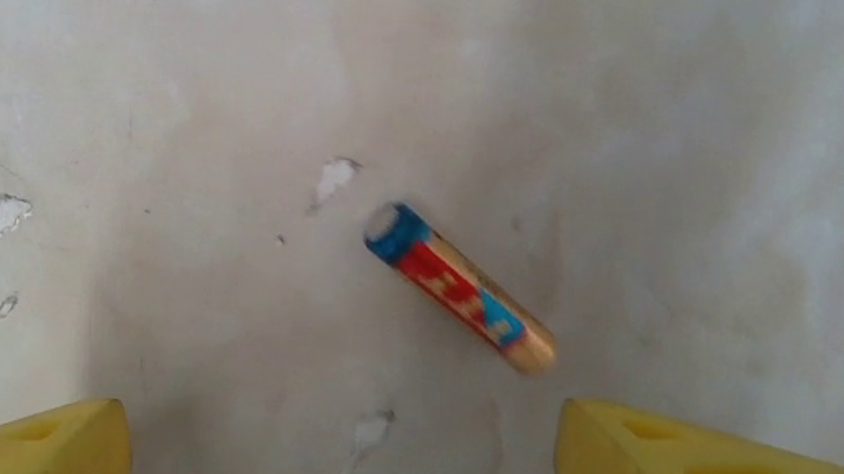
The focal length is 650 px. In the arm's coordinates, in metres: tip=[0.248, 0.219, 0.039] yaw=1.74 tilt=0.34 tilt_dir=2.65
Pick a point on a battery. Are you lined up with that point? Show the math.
Battery: at (399, 236)
Spot straight below the gripper: (311, 354)
Error right in the picture ≈ 0.014 m
Error up in the picture ≈ 0.023 m
Picture right, in the arm's axes = (cos(yaw), sin(yaw)) = (cos(1.74), sin(1.74)) = (-0.168, 0.986)
Picture up, in the arm's axes = (-sin(yaw), cos(yaw)) = (-0.986, -0.168)
Move = error right × picture right + error up × picture up = 0.014 × (-0.168, 0.986) + 0.023 × (-0.986, -0.168) = (-0.025, 0.010) m
Target = tip + move = (0.248, 0.219) + (-0.025, 0.010) = (0.223, 0.229) m
Length of the move = √((-0.025)² + 0.010²) = 0.027 m
Lined up (within 0.02 m)? 0.027 ≥ 0.02, so no
